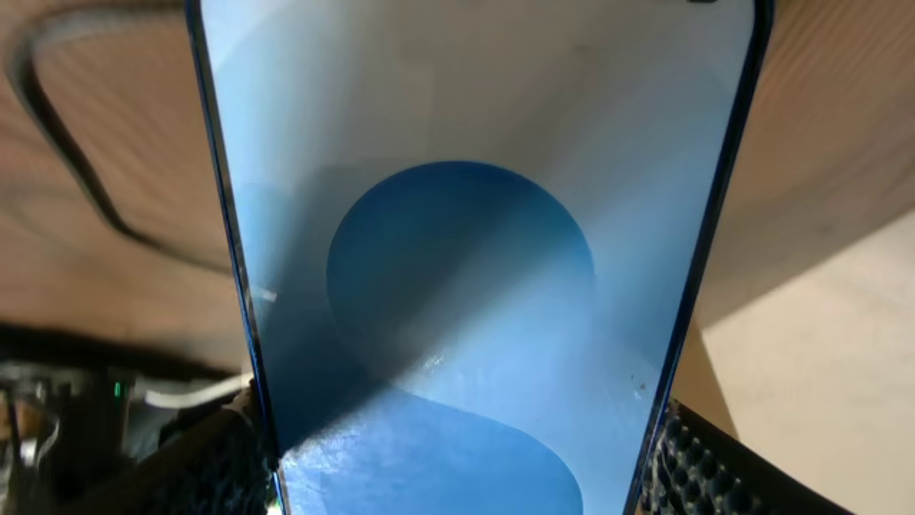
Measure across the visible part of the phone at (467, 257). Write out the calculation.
Actual span ≈ 7.6 cm
Endpoints: (233, 257), (705, 257)
Span in the image = 705 − 233 = 472 px
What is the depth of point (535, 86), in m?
0.065
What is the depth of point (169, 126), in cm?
17.9
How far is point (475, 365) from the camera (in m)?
0.082
